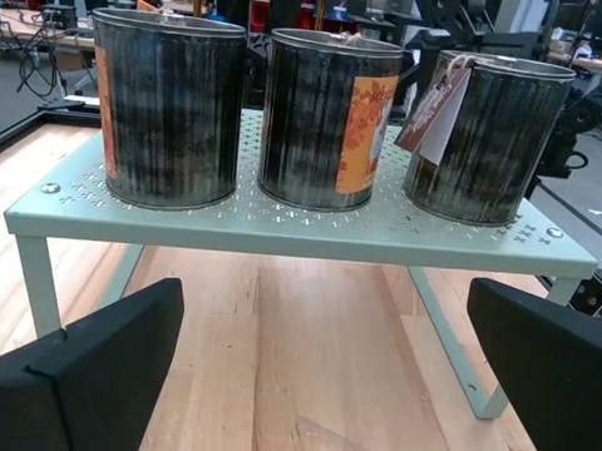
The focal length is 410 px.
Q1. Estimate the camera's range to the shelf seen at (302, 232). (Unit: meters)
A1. The distance between the lens and the shelf seen at (302, 232) is 0.221 metres.

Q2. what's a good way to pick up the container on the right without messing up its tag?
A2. grip its sides, clear of the tag

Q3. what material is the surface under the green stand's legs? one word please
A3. wood

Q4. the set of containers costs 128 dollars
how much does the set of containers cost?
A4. 128 dollars

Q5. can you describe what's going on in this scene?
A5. three dark, ribbed metal containers are lined up on a pale green perforated metal shelf, which stands on a light wooden surface. black gripper fingers reach in from both lower corners, and the background looks like a cluttered workshop or lab.

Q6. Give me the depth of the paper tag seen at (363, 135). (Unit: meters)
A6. The camera is separated from the paper tag seen at (363, 135) by 0.225 metres.

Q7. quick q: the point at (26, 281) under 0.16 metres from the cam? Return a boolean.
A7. false

